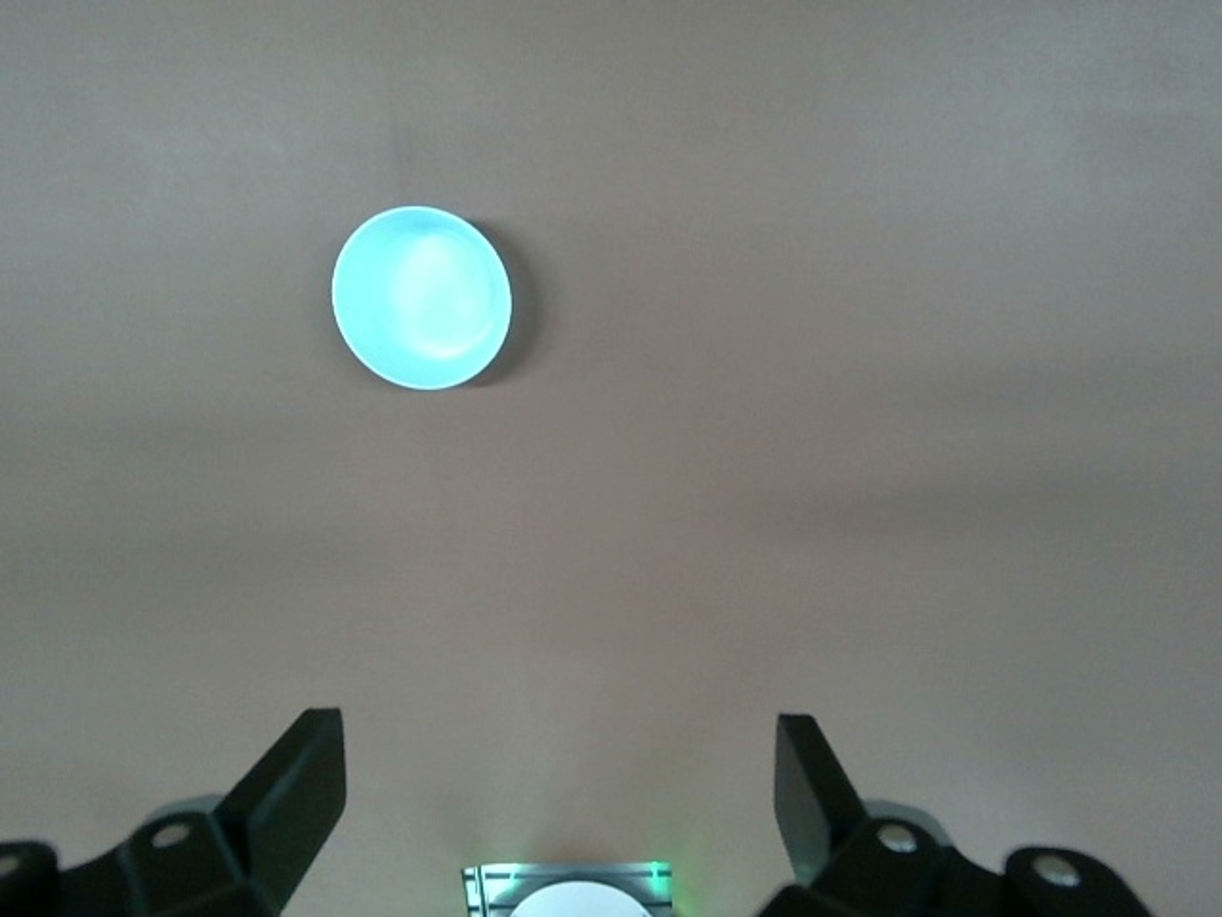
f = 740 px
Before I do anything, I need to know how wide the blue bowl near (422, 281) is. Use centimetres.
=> I'd estimate 12.2 centimetres.
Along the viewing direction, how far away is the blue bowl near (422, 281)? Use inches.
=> 20.7 inches.
